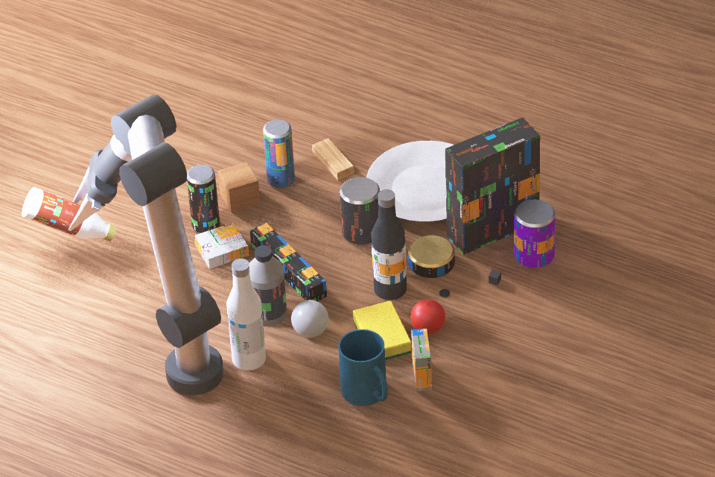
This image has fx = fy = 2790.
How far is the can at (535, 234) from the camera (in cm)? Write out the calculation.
True size ≈ 12.6 cm
Endpoints: (535, 200), (535, 267)
Size in pixels = 267 - 200 = 67 px
Distance = focal length * true size / size in pixels = 2790 * 12.6 / 67 = 524.7 cm
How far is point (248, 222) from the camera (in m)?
5.215
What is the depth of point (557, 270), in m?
5.091
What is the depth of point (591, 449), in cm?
476.8
